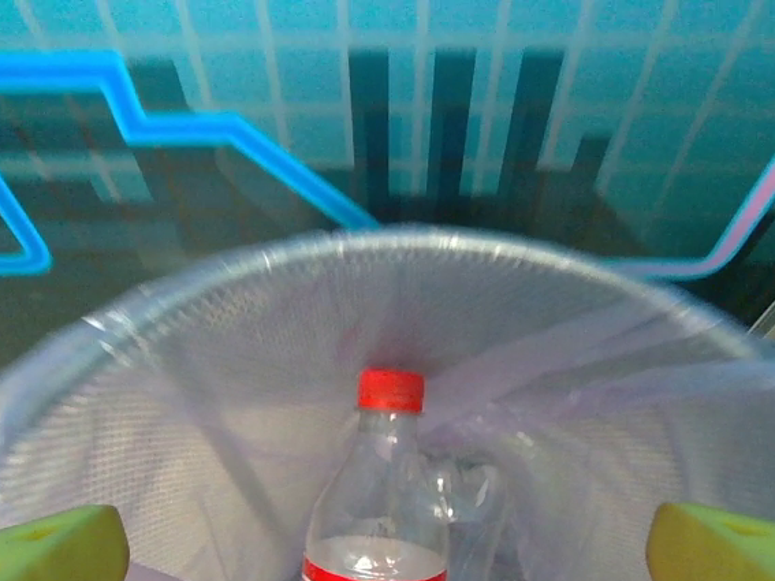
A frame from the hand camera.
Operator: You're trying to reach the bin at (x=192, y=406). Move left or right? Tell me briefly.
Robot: Left, that's it.
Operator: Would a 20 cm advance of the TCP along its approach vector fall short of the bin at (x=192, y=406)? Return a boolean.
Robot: false
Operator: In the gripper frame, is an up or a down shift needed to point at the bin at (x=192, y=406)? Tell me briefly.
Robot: You'd move down.
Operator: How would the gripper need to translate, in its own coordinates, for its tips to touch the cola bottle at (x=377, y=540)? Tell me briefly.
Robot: Roughly 0 cm left, 10 cm down and 9 cm forward.
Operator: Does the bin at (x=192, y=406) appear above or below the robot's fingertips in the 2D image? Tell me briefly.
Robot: In the 2D image, the bin at (x=192, y=406) is above the robot's fingertips.
